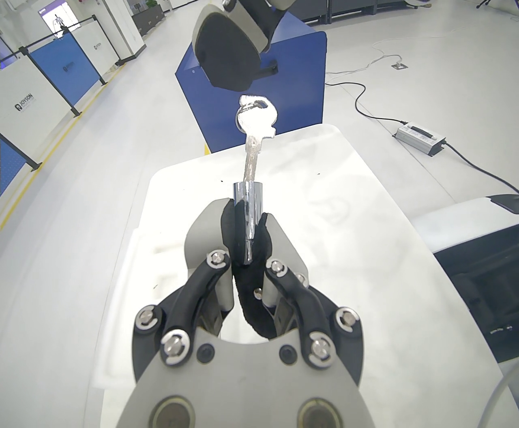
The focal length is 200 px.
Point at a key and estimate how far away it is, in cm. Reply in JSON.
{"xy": [256, 115], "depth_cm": 12.6}
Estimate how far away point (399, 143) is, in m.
1.263
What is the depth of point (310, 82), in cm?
54.7
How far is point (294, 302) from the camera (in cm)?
7.5
